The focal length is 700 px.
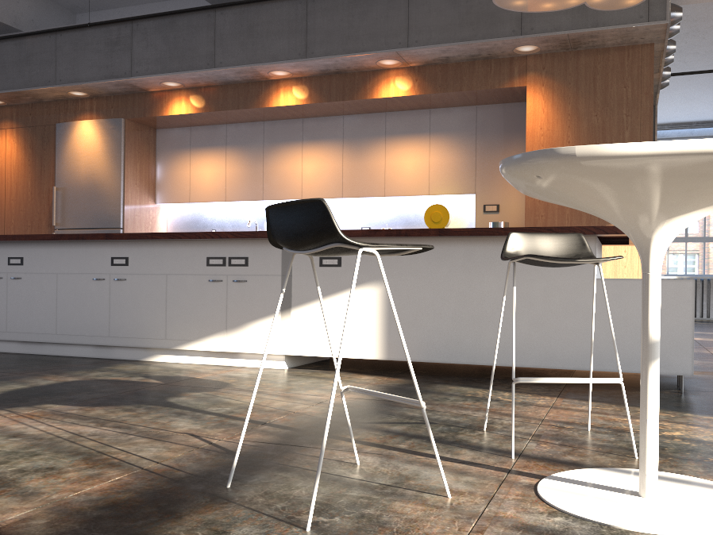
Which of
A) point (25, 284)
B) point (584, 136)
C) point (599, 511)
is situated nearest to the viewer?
point (599, 511)

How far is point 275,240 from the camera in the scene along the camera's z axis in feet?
6.85

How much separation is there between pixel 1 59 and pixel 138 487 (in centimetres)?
752

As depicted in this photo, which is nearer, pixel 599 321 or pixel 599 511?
pixel 599 511

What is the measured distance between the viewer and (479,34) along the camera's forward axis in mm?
6095

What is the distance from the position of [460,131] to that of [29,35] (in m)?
4.80

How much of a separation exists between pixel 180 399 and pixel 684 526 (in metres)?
2.55

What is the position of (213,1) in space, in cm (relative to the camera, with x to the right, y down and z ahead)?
(-146, -271, 729)

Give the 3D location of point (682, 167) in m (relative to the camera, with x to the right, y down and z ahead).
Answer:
(0.77, -0.24, 1.65)

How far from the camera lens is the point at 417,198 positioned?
7.58 metres

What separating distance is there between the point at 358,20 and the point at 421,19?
0.60 metres

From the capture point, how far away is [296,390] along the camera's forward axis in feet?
13.0

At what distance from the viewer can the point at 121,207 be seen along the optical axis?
26.2 feet

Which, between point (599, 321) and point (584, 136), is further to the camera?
point (584, 136)

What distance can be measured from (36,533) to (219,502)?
46cm

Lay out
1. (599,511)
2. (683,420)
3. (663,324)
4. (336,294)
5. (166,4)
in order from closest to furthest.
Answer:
(599,511) < (683,420) < (663,324) < (336,294) < (166,4)

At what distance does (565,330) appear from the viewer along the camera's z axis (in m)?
4.20

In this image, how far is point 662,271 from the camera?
569 inches

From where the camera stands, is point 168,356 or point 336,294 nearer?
point 336,294

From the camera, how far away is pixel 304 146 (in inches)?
308

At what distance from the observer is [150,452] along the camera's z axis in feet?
8.13

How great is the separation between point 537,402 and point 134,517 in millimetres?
2391

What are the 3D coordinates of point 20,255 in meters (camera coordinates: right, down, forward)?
(-2.72, -0.10, 5.78)
